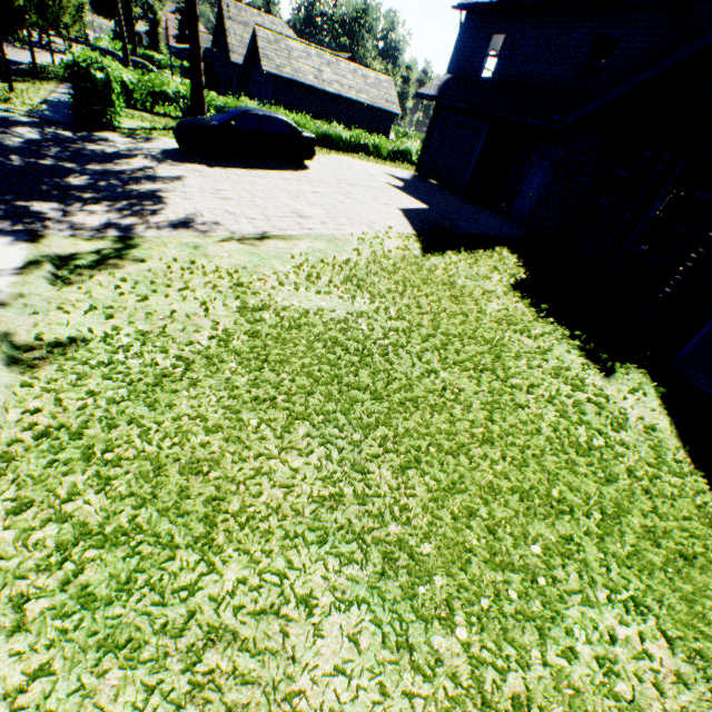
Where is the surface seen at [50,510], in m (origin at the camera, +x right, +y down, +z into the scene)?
(-2.44, 1.23, 2.84)

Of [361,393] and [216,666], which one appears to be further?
[361,393]

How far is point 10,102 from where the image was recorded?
12.7 m

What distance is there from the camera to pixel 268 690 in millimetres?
2318

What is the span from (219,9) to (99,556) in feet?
149

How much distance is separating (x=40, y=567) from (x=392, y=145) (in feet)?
102

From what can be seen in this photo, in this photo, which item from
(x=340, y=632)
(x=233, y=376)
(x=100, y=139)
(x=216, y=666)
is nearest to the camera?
(x=216, y=666)

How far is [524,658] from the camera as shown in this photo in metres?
2.65

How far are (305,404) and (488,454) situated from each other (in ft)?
7.17

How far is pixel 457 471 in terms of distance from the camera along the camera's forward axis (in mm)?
3898

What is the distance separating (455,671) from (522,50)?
19210 mm

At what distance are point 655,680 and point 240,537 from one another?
10.9 ft

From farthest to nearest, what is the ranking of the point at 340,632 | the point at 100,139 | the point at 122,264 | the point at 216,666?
1. the point at 100,139
2. the point at 122,264
3. the point at 340,632
4. the point at 216,666

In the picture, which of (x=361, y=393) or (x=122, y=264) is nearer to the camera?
(x=361, y=393)

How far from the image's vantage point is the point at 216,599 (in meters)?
2.62

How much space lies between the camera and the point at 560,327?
262 inches

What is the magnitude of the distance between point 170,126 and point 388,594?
2176cm

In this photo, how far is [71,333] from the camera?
14.6ft

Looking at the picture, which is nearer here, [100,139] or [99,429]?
[99,429]

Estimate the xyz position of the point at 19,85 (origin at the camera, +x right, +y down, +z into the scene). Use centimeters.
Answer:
(-1508, -1214, 1595)

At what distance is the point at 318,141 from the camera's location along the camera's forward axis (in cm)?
2517

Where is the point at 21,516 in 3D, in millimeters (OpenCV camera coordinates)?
(-2584, 1243, 2752)

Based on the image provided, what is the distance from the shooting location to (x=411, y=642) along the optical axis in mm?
2639
